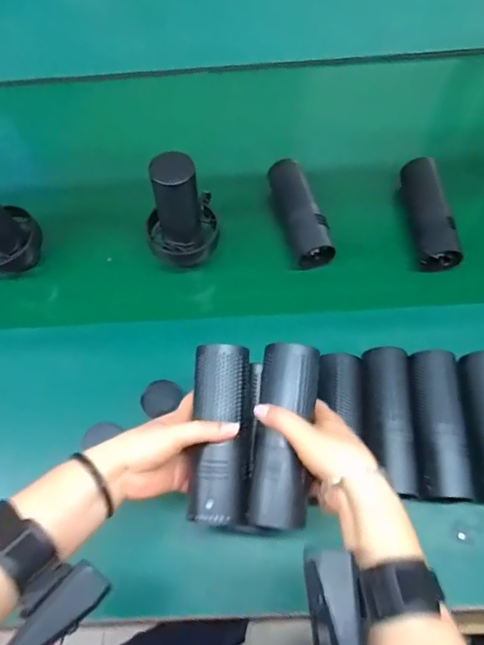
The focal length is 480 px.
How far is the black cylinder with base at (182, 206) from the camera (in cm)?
62.0
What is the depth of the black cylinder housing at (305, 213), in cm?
67.6
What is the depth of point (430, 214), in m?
0.64
